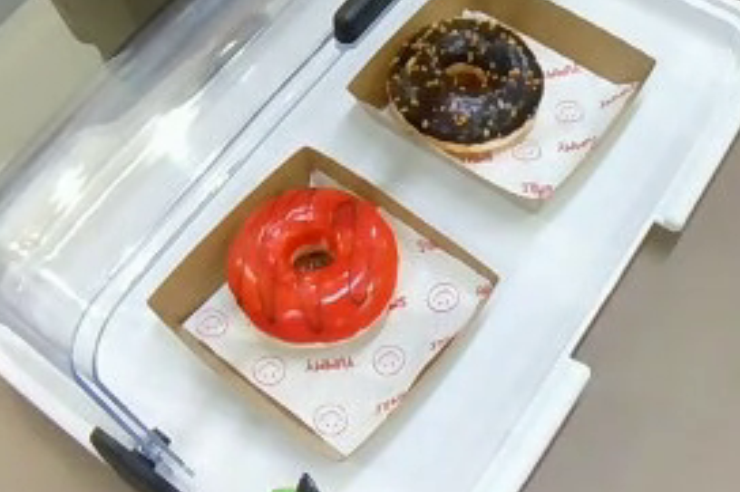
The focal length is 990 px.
Prompt: If some code reports x(the chocolate donut at column 466, row 82) < x(the red donut at column 314, row 254) for this photo, which way across the image, left or right, does its x-axis run?
Response: left

Prompt: Assuming grippers parked at each side edge of the image and the closer one picks things up, will the right gripper pick up the box at column 605, row 72?
Response: yes

Prompt: To push the red donut at column 314, row 254 away from the chocolate donut at column 466, row 82, which side of the red donut at column 314, row 254 does my hand go on, left or right, from the camera's view?
Response: right

Prompt: Which direction, right or left, would you tug the box at column 605, row 72 to get it farther from the middle of the image?
Response: right

